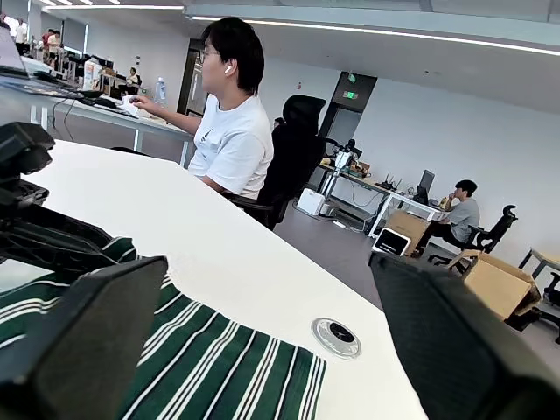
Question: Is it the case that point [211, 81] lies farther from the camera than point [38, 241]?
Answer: Yes.

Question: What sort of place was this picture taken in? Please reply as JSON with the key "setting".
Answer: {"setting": "office"}

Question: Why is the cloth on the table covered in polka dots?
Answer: The cloth has stripes, not polka dots.

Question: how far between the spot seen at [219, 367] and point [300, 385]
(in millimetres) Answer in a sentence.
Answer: The Euclidean distance from the spot seen at [219, 367] to point [300, 385] measures 73 mm.

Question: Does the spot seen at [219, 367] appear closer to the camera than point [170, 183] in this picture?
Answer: Yes.

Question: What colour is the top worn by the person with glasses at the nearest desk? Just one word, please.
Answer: White

